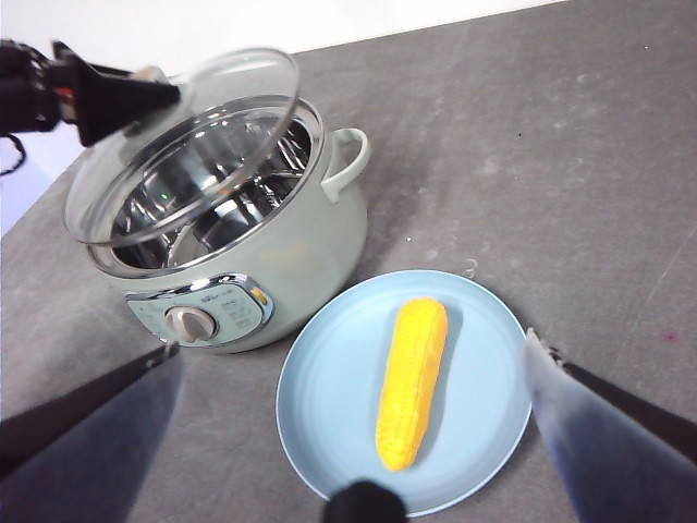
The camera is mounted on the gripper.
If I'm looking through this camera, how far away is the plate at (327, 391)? I'd estimate 407 millimetres.
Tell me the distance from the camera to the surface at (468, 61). Roughly 673 millimetres.
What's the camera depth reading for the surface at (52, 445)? Its depth is about 80 millimetres.
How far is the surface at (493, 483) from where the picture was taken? 325 millimetres or so.
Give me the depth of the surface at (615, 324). Maybe 368 millimetres.
